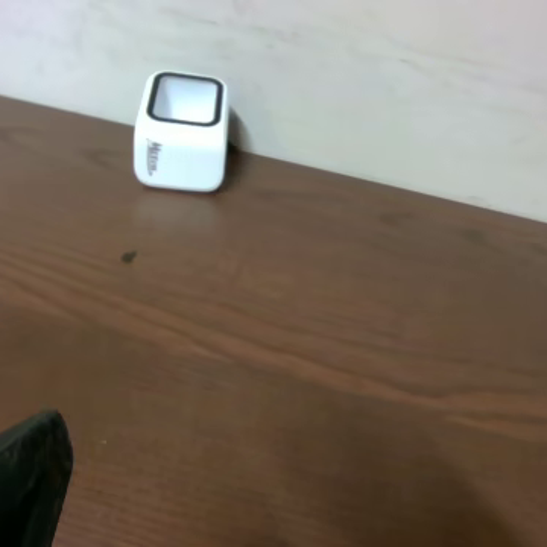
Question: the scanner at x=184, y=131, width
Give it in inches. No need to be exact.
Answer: 4

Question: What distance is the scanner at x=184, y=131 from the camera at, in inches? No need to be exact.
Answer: 18

